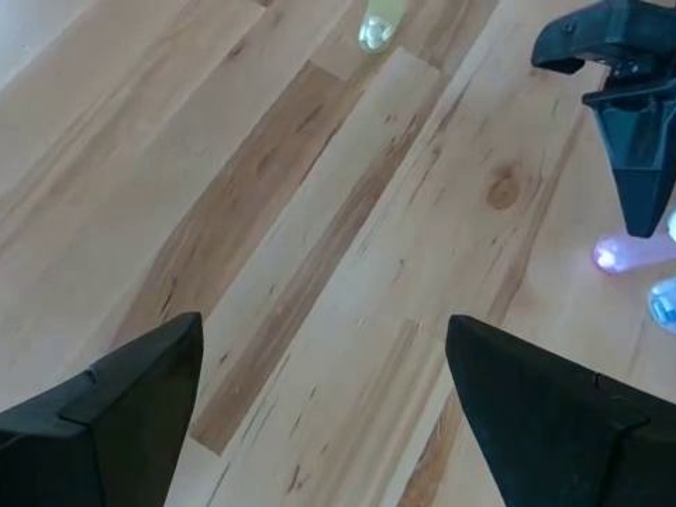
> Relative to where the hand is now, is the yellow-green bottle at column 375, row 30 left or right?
right
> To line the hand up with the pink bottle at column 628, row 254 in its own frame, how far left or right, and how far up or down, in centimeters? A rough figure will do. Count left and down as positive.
-19, 3
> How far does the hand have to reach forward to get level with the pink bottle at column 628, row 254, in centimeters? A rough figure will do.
15
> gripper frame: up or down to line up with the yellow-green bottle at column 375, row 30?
up
